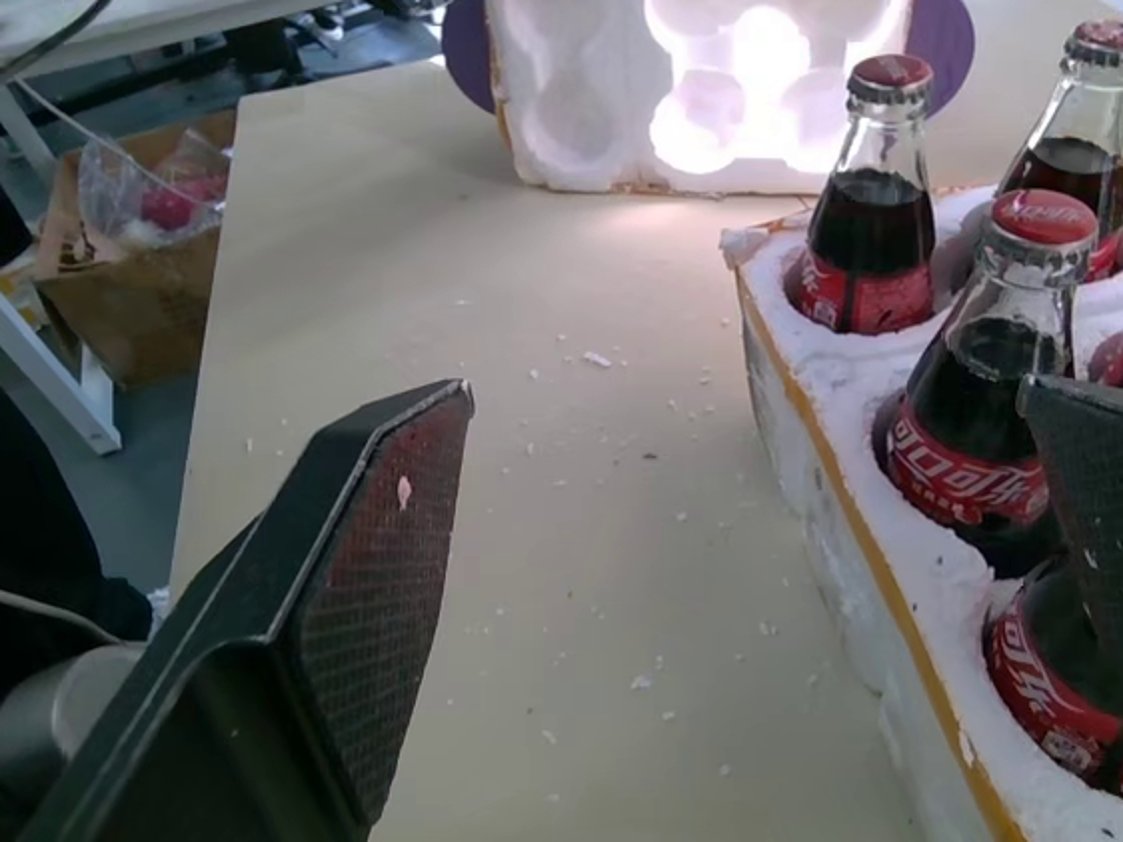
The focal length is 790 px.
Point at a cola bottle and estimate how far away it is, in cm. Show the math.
Location: (860, 277)
Edge pixels: (857, 330), (865, 61)
Size in pixels = sqrt((865 - 857)^2 + (330 - 61)^2) = 269 px
True size ≈ 9.3 cm
Depth = focal length * true size / size in pixels = 790 * 9.3 / 269 = 27.3 cm
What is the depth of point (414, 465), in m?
0.08
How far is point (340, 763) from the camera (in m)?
0.06
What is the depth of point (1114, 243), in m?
0.30
